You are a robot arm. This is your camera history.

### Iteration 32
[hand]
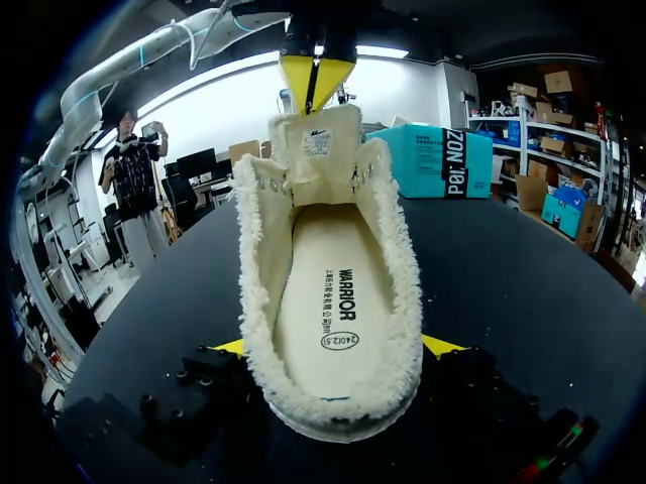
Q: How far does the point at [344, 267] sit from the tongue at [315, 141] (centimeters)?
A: 10.5

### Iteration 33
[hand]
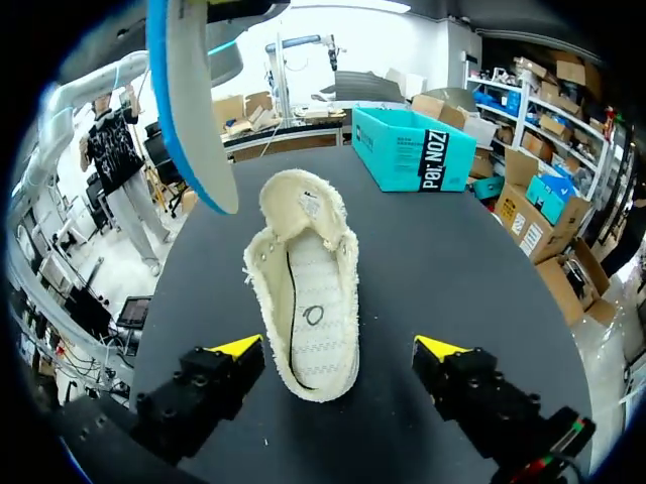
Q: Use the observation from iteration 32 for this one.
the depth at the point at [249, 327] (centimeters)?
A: 7.1
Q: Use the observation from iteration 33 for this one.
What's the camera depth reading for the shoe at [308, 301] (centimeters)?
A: 22.3
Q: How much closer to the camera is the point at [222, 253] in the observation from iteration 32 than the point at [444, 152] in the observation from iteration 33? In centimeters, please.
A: 11.7
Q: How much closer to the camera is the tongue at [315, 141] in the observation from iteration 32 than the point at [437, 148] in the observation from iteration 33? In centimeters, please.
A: 20.0
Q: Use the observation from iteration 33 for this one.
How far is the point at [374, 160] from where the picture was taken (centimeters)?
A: 44.8
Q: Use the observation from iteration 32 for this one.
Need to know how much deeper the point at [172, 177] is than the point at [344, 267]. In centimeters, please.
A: 155.6
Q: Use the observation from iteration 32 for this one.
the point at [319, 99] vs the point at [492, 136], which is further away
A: point at [492, 136]
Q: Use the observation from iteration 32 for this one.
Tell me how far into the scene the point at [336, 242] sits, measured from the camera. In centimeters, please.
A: 15.6
